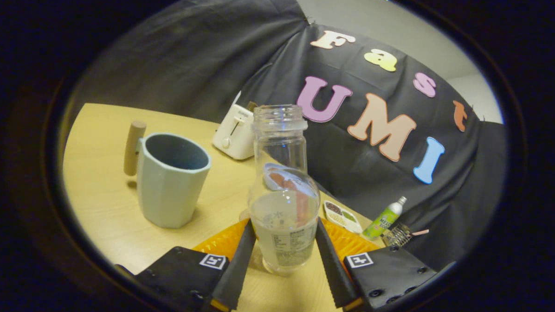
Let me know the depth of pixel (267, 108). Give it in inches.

4 in

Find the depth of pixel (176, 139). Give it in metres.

0.16 m

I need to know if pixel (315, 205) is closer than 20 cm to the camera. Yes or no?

yes

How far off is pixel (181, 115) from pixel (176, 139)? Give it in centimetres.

73 cm

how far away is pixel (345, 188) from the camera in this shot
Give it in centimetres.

74 cm

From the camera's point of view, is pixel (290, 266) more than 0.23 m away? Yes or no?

no

